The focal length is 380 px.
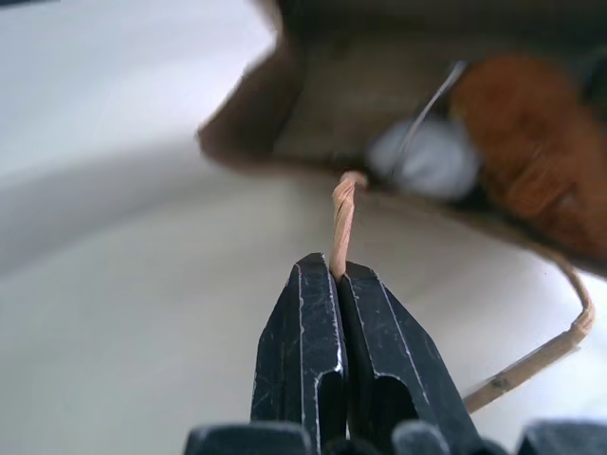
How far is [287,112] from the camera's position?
0.23 m

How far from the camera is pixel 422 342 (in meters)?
0.06

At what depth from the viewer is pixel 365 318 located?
0.07m

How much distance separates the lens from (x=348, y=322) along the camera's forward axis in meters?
0.07

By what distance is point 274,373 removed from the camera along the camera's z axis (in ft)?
0.20

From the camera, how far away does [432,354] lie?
0.06 metres

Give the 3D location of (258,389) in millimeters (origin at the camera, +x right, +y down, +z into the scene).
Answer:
(-6, 26, 59)

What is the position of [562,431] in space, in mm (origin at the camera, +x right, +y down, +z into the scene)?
(35, 27, 49)

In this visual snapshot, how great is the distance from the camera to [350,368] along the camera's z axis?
0.06 metres

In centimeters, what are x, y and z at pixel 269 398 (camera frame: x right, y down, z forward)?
(-0.4, 2.6, 5.6)

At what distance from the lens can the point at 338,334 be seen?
0.206ft

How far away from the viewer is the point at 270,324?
6.9 cm
